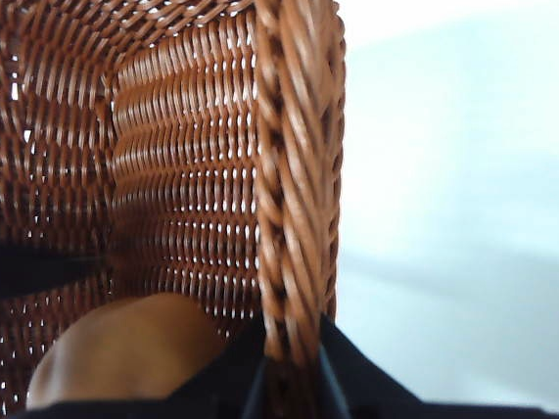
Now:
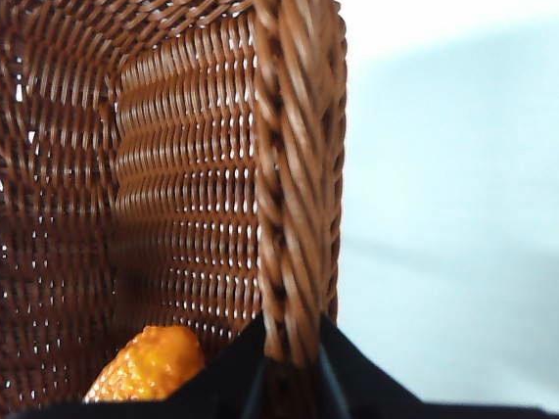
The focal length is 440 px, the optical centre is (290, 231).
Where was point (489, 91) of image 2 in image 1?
[447, 80]
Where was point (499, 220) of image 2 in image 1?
[462, 212]
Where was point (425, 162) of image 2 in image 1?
[385, 155]
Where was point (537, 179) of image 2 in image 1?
[498, 168]
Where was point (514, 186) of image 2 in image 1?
[475, 176]
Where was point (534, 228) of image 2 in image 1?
[496, 219]
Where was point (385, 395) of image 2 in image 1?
on the gripper
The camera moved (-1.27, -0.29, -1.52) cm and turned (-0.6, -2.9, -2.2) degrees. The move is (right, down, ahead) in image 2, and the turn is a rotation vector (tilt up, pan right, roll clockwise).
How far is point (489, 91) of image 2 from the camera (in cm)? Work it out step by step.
Same point in image 1: (447, 80)
Lens distortion: small
With the camera's turn undone = (447, 80) rotated by (0.6, 2.9, 2.2) degrees = (479, 78)
Parallax in y = 78 - 91 = -13 px
Pixels from centre = 78 - 231 = -153 px
Depth = (focal length * move down - pixels from centre * move ahead) / parallax = (440 * (-0.29) - (-153) * (-1.52)) / (-13) = (-127.6 - 232.56) / (-13) = -360.16 / (-13) = 27.7 cm
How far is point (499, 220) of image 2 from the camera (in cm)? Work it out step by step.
Same point in image 1: (462, 212)
Lens distortion: small
With the camera's turn undone = (462, 212) rotated by (0.6, 2.9, 2.2) degrees = (489, 214)
Parallax in x = 489 - 499 = -10 px
Pixels from centre = 489 - 290 = 199 px
Depth = (focal length * move right - pixels from centre * move ahead) / parallax = (440 * (-1.27) - 199 * (-1.52)) / (-10) = (-558.8 - (-302.48)) / (-10) = -256.32 / (-10) = 25.6 cm
